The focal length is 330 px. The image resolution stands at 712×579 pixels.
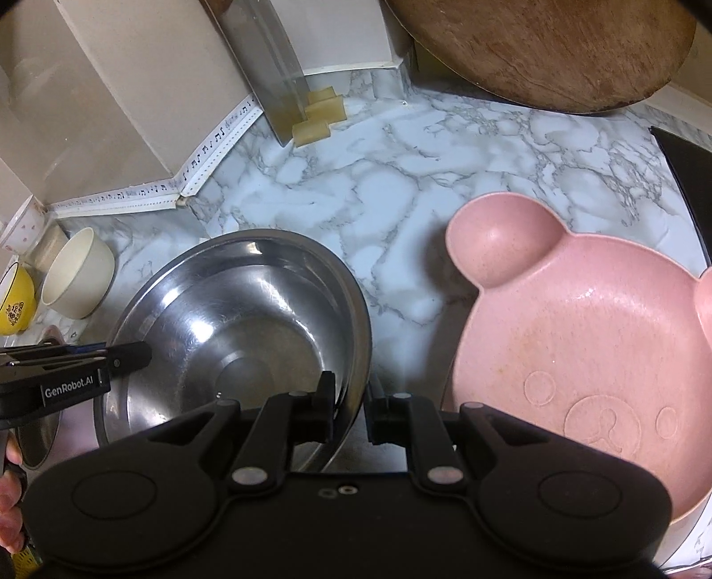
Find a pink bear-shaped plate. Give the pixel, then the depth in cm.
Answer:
(588, 339), 15.5 cm

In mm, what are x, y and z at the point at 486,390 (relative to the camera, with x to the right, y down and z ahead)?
(69, 44, 151)

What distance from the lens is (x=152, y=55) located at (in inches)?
7.39

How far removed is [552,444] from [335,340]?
0.398 feet

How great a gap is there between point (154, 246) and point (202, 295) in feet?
0.665

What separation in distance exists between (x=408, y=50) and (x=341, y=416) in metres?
0.439

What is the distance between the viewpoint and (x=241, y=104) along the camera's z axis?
0.310 m

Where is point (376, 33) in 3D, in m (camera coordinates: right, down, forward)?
(0.032, -0.313, 0.290)

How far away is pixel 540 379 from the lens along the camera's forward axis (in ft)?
0.511

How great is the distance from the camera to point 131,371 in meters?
0.155

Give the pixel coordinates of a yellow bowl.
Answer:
[16,307]

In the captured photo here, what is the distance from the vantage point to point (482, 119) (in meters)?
0.316

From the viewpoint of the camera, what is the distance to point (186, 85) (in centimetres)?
23.6

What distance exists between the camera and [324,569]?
0.035 meters

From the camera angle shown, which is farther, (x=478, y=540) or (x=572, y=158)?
(x=572, y=158)

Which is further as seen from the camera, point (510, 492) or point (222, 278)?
point (222, 278)

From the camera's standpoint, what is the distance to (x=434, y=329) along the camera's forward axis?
0.212 meters

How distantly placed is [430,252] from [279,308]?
0.121m

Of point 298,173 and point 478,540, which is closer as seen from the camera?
point 478,540
